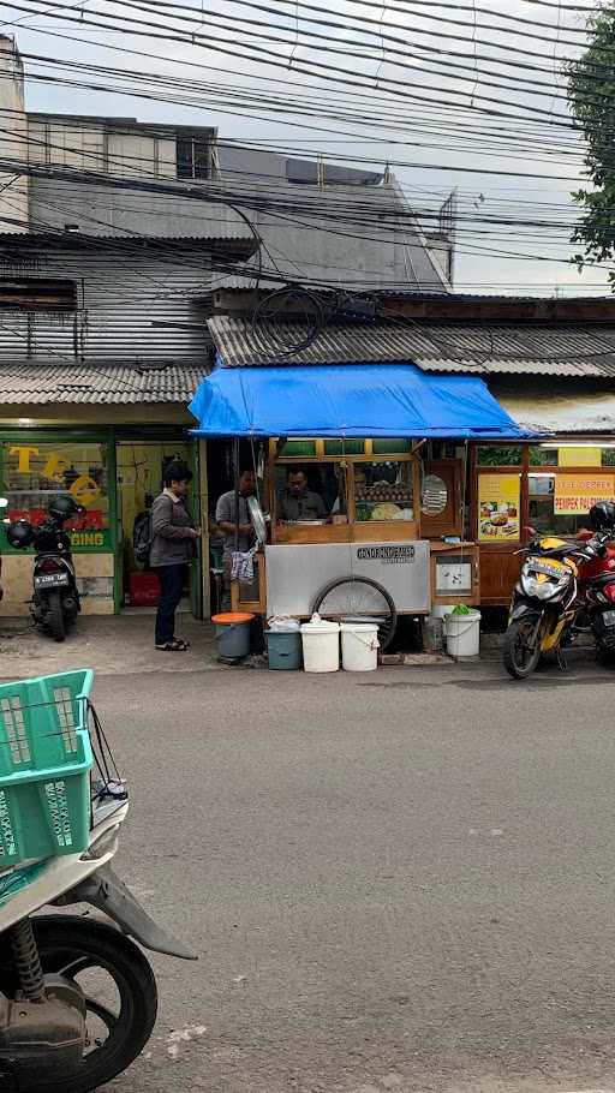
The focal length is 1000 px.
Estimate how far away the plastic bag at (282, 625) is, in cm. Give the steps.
Opposite edges: (267, 623), (300, 625)
Physical size ≈ 33.4 cm
Size in the image = √((300 - 267)² + (625 - 623)²) = 33 px
Depth = focal length × physical size / size in the image = 1000 × 33.4 / 33 = 1012.1 cm
